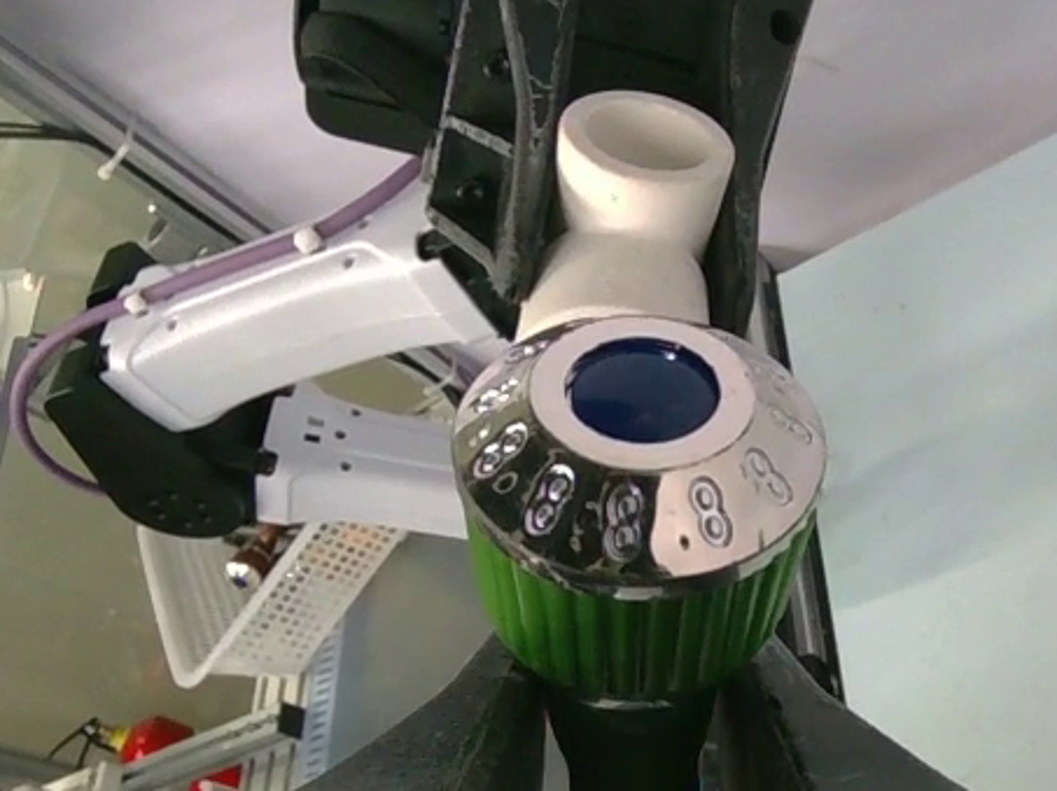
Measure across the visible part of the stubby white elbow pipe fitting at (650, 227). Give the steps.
Real size ≈ 2.7 cm
Opposite edges: (563, 213), (708, 237)
Size in pixels = √((708 − 563)² + (237 − 213)²) = 147 px
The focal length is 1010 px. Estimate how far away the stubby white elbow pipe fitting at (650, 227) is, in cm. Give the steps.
Depth = focal length × real size / size in pixels = 1010 × 2.7 / 147 = 18.6 cm
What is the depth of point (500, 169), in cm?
23.8
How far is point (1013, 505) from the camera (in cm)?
59.3
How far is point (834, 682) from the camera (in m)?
0.619
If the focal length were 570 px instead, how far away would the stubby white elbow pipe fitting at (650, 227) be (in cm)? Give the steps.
Depth = focal length × real size / size in pixels = 570 × 2.7 / 147 = 10.5 cm
